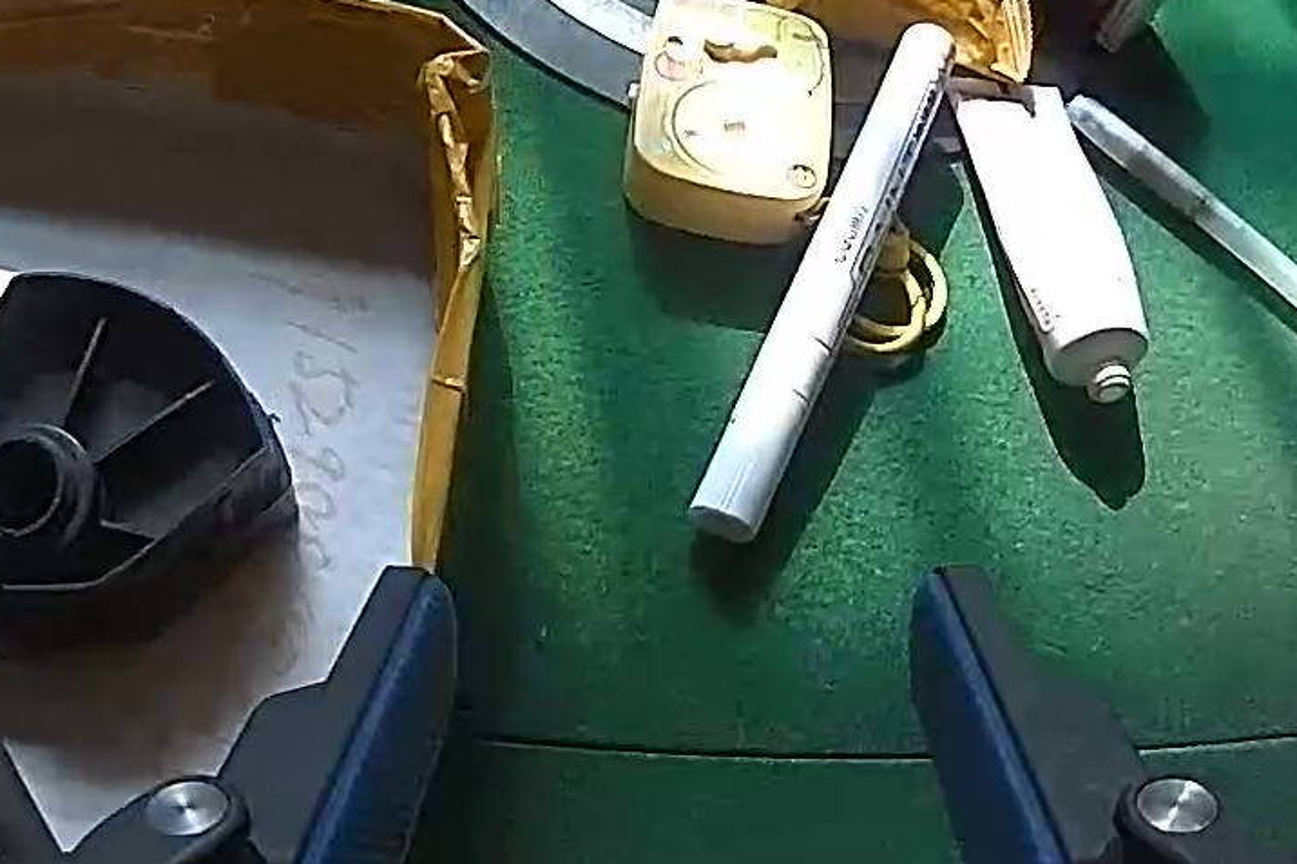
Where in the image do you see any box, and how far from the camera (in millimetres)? [464, 198], 184 millimeters
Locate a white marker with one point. [826, 292]
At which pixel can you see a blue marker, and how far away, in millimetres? Not in this picture
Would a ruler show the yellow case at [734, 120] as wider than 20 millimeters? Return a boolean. True
